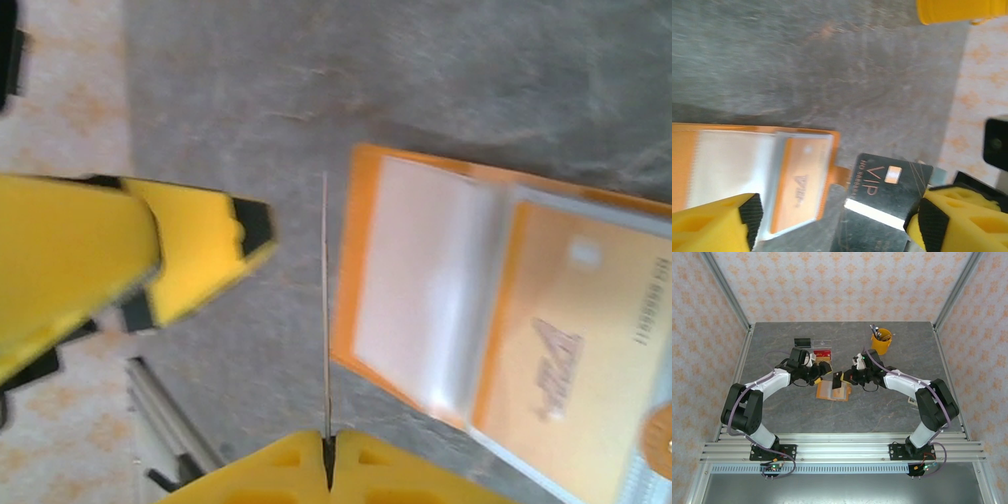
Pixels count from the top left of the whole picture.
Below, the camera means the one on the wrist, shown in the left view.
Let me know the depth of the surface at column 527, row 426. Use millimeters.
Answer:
Maybe 171 mm.
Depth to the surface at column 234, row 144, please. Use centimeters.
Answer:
Estimated at 35.7 cm.
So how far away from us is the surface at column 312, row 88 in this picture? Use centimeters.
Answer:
Looks like 27.5 cm.
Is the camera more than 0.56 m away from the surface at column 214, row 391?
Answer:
no
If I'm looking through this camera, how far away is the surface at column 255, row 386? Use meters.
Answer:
Looks like 0.374 m.
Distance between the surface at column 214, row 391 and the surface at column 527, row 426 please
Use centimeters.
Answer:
It comes to 32.4 cm.
